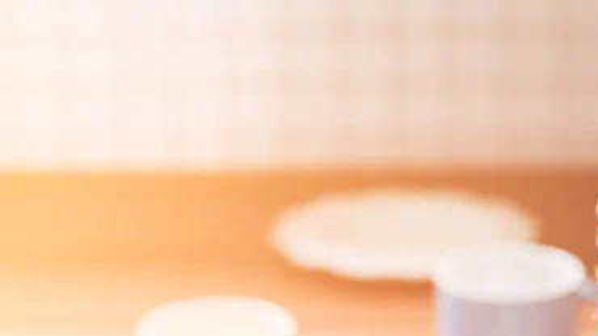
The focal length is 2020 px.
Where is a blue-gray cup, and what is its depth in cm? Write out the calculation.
Position in the image: (505, 302)
Endpoints: (438, 325), (585, 277)
Size in pixels = sqrt((585 - 438)**2 + (325 - 277)**2) = 155 px
Real size ~ 9.0 cm
Distance from the camera = focal length * real size / size in pixels = 2020 * 9.0 / 155 = 117.3 cm
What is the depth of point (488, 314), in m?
1.160
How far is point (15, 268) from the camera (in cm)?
144.0
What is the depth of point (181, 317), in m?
1.160
